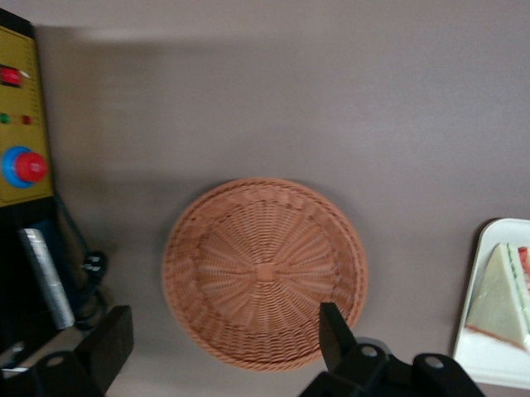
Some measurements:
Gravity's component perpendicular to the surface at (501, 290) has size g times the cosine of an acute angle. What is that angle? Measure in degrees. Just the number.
43

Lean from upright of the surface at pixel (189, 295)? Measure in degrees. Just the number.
31

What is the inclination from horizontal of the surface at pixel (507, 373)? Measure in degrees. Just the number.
0

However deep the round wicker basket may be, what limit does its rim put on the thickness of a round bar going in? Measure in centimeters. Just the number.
27

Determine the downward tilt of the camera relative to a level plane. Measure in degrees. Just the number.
79

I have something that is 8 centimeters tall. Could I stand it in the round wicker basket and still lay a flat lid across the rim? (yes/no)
no

